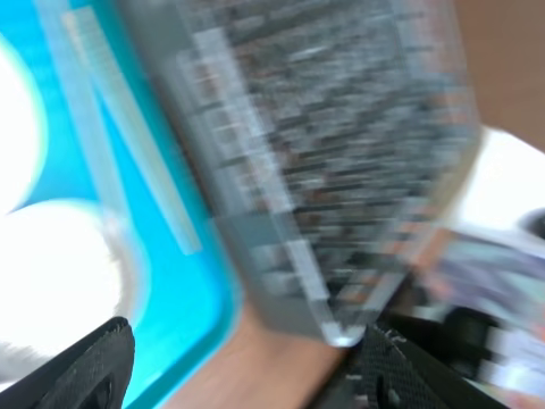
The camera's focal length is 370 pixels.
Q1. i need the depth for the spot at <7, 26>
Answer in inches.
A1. around 10.4 in

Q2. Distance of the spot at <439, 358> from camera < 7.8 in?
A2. nope

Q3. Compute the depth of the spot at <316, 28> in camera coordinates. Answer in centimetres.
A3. around 49.1 cm

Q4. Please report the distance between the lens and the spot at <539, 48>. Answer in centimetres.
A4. around 75.3 cm

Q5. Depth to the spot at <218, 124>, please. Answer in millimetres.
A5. around 324 mm

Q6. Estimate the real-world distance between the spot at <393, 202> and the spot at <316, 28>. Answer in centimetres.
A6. around 28.2 cm

